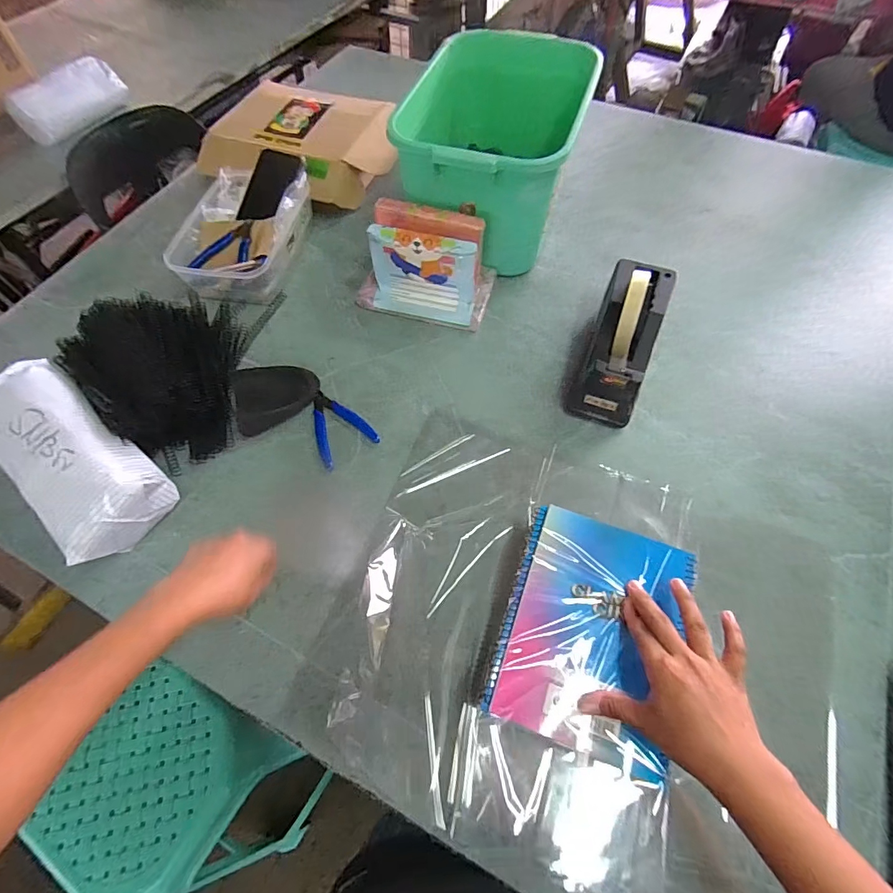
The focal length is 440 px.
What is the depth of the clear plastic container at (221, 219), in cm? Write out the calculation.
Edges: (172, 238), (303, 237)
Real span ≈ 20.8 cm
Span in the image = √((303 - 172)² + (238 - 237)²) = 131 px
Depth = focal length · real span / span in the image = 440 · 20.8 / 131 = 69.9 cm
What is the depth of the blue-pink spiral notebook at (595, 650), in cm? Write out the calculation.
Edges: (632, 533), (570, 749)
Real span ≈ 21.0 cm
Span in the image = √((632 - 570)² + (749 - 533)²) = 225 px
Depth = focal length · real span / span in the image = 440 · 21.0 / 225 = 41.1 cm
